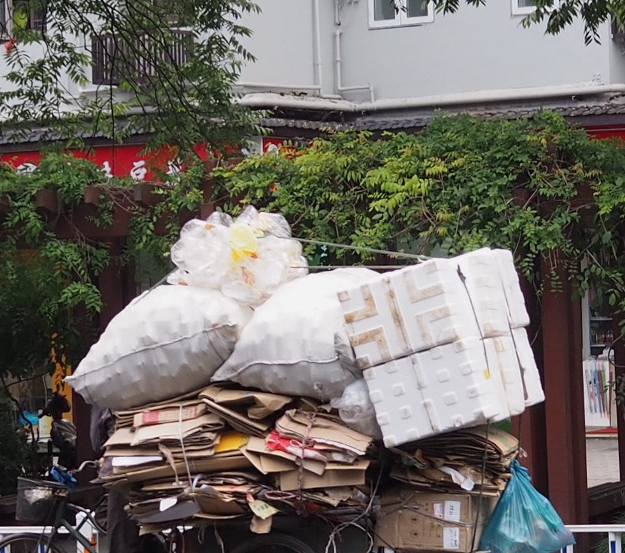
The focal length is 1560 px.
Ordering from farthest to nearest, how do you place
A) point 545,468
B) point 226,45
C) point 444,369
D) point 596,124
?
point 596,124, point 226,45, point 545,468, point 444,369

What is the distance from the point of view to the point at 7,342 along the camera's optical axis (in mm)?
14928

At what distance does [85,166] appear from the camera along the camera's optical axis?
1270 centimetres

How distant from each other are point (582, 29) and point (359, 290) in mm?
14282

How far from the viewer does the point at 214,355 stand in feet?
28.2

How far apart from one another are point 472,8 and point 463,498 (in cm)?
1496

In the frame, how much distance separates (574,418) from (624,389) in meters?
0.75

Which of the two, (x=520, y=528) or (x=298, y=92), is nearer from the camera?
(x=520, y=528)

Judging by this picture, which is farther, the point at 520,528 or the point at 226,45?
the point at 226,45

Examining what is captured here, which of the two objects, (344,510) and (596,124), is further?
(596,124)

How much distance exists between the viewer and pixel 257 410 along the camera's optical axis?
8.47 m

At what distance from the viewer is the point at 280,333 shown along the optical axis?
837 centimetres

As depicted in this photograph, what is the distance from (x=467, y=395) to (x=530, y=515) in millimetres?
1011

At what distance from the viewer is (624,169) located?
11.6 metres

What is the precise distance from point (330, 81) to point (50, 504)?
1482 cm

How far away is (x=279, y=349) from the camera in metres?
8.36

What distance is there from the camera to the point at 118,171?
21.2 meters

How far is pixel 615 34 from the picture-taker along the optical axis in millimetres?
21494

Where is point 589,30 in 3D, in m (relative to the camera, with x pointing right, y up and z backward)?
(2.64, 2.34, -14.83)

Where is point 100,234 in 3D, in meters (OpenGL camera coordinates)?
(-1.71, 0.34, -12.59)

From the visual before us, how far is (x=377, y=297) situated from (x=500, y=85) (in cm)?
1483

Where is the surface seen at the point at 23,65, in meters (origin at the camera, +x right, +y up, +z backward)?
(-3.03, 2.21, -16.34)

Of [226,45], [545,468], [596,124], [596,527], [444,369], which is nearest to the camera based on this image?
[444,369]
